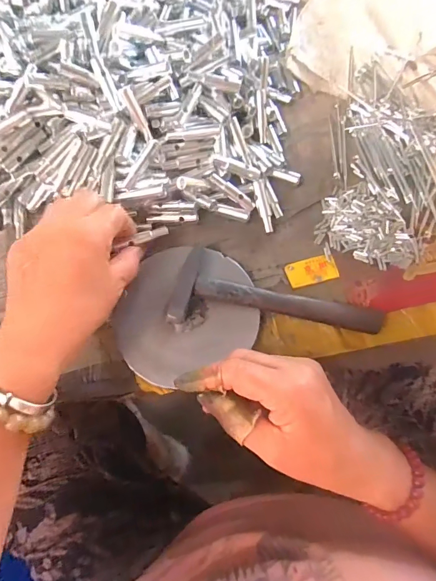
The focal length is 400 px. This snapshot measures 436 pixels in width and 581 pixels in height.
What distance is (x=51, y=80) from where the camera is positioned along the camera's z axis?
0.36 m

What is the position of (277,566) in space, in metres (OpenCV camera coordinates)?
(0.044, 0.204, 0.293)

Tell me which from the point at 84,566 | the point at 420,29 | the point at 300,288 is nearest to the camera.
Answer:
the point at 300,288

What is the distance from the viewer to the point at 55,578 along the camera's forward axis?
1.370 feet

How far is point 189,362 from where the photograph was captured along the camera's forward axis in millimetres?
334

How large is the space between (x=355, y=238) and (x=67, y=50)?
0.31 metres

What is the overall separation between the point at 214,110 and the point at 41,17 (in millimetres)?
200

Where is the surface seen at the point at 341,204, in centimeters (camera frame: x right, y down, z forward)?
(11.9, -8.3, 38.3)

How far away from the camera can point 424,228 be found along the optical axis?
369mm

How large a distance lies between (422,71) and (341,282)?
27.3 centimetres

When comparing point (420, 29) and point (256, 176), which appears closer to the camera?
point (256, 176)

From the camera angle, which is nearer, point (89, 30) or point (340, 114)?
point (89, 30)

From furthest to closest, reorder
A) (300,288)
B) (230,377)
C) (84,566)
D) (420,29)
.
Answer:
(420,29) > (84,566) > (300,288) > (230,377)

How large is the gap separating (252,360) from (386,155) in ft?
0.85

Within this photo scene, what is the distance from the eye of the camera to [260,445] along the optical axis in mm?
278

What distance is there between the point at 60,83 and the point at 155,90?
0.281 feet

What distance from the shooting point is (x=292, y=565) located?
28.9 cm

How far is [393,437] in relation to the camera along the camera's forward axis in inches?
17.91

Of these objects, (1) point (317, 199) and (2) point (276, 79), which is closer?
(1) point (317, 199)

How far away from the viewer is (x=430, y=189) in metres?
0.38

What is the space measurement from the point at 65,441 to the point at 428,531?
35.3 centimetres

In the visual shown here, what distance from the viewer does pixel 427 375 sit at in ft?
1.47

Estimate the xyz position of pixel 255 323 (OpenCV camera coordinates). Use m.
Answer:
(0.032, 0.028, 0.339)
